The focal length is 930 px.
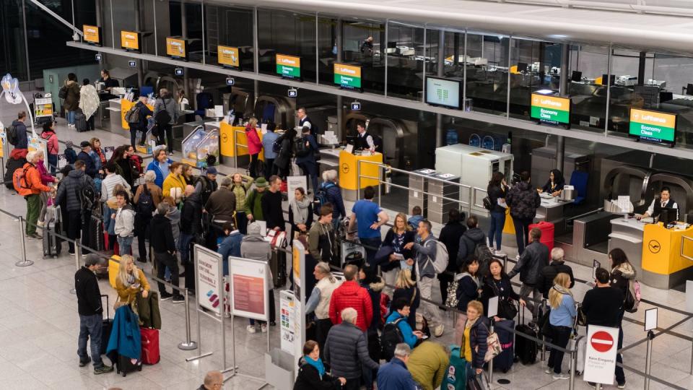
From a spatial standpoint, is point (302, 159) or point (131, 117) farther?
point (131, 117)

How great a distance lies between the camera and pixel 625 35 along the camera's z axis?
1417cm

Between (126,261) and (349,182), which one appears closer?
(126,261)

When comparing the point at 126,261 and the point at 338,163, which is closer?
the point at 126,261

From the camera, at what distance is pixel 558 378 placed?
38.3 ft

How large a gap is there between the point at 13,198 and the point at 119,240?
240 inches

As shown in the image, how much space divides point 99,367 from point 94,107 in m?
15.0

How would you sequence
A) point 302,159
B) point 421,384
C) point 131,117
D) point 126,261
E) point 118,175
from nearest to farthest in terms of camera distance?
1. point 421,384
2. point 126,261
3. point 118,175
4. point 302,159
5. point 131,117

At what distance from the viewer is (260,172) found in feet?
67.8

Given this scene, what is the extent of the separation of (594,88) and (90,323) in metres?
10.9

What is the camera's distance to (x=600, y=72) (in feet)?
77.4

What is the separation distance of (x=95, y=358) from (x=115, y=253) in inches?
179

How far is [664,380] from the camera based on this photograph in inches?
433

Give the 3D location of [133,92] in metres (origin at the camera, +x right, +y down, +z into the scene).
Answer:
(-5.86, -2.80, 25.55)

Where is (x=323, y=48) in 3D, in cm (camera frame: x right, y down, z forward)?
(-59, -370, 2355)

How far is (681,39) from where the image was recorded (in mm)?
13492

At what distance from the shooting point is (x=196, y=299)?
1202 cm

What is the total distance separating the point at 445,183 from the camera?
17781mm

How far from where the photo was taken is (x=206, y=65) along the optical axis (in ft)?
78.7

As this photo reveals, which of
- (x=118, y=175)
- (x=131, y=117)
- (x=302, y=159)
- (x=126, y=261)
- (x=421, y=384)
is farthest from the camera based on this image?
(x=131, y=117)

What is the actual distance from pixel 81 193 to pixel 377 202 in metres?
6.23

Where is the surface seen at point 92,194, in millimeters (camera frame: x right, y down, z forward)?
(-4402, -6, 16094)

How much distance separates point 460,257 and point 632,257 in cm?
378
